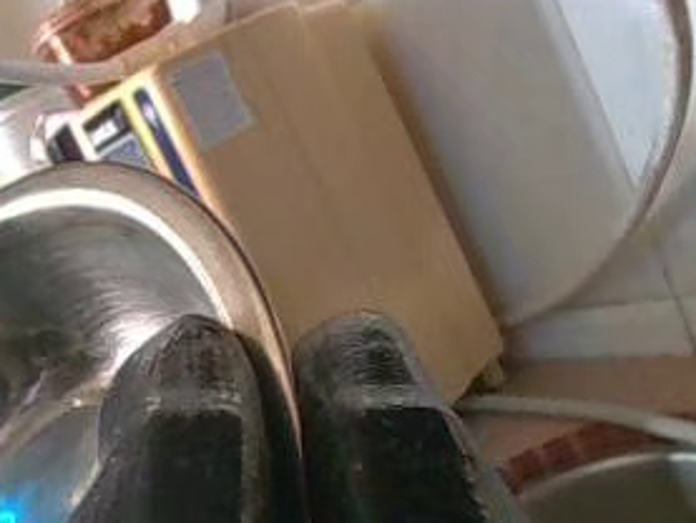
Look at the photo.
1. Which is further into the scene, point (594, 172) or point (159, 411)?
Point (594, 172)
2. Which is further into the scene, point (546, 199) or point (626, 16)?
Point (546, 199)
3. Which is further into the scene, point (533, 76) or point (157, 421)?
Point (533, 76)
